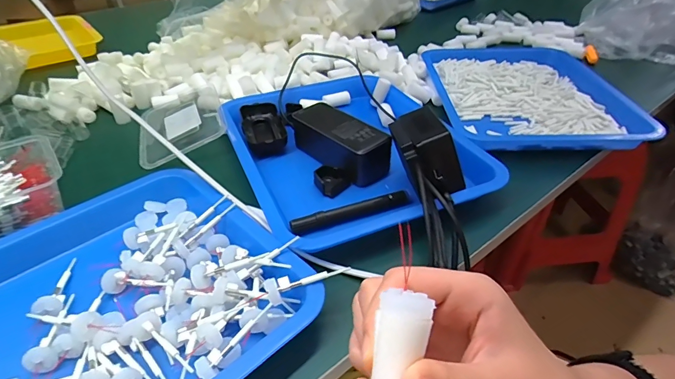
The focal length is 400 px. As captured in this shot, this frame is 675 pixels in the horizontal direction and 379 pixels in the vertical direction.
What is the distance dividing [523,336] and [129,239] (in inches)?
13.20

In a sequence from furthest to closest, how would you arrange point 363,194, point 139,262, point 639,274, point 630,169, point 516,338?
1. point 639,274
2. point 630,169
3. point 363,194
4. point 139,262
5. point 516,338

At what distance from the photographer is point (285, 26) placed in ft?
2.397

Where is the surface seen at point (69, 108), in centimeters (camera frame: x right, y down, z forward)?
(-39.7, -12.0, 58.6)

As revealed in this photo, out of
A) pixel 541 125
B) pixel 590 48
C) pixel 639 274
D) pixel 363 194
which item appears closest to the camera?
pixel 363 194

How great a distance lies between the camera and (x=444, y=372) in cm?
14.5

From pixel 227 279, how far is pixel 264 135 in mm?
283

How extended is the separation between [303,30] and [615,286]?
49.44 inches

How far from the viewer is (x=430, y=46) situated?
2.577 feet

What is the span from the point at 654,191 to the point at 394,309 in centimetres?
154.5

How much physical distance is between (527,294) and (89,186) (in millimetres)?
1223

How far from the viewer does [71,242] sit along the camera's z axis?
417 mm

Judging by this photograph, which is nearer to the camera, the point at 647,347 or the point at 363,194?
the point at 363,194

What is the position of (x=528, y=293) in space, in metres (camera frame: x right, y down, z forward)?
(0.600, 0.326, 1.249)

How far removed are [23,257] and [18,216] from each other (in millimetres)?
42

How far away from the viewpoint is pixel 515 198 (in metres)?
0.577

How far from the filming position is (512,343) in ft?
0.569

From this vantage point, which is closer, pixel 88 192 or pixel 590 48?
pixel 88 192

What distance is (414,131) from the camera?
15.56 inches

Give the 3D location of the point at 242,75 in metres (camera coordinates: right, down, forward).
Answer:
(-0.154, -0.185, 0.642)

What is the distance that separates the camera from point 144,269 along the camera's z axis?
1.083ft

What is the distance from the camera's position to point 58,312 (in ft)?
1.047

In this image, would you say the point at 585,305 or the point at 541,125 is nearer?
the point at 541,125
